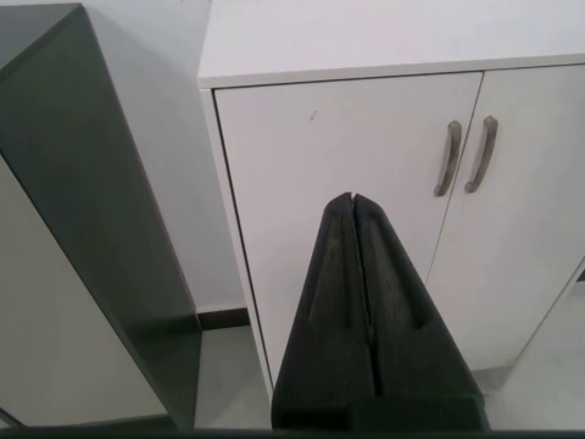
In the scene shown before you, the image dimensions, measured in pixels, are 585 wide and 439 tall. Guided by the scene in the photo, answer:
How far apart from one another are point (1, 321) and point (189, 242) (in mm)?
369

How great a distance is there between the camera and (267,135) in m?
0.394

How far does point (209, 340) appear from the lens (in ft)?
3.379

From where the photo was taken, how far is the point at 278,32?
420mm

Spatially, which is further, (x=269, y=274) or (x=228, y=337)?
(x=228, y=337)

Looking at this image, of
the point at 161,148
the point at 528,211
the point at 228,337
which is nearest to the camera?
the point at 528,211

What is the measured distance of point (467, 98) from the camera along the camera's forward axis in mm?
385

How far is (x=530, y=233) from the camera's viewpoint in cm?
52.9

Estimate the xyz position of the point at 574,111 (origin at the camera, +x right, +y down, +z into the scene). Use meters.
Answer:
(0.307, -0.118, 0.407)

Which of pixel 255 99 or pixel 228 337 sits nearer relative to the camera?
pixel 255 99

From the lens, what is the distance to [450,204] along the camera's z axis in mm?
475

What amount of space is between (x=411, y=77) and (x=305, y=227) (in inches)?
8.05

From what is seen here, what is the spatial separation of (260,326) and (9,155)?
0.381 meters

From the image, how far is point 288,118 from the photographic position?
1.257ft

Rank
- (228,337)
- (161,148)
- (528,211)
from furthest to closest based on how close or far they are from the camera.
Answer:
1. (228,337)
2. (161,148)
3. (528,211)

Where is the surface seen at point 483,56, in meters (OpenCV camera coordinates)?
(0.182, -0.155, 0.364)

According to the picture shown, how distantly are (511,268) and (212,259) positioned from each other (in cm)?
60.1

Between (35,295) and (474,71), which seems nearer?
(474,71)

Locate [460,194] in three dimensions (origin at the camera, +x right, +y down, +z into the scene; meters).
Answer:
(0.204, -0.031, 0.468)

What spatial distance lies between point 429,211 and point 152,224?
516 millimetres

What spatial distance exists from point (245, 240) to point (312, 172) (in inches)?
4.83

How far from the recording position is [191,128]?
2.253ft

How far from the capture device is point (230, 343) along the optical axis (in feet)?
3.341
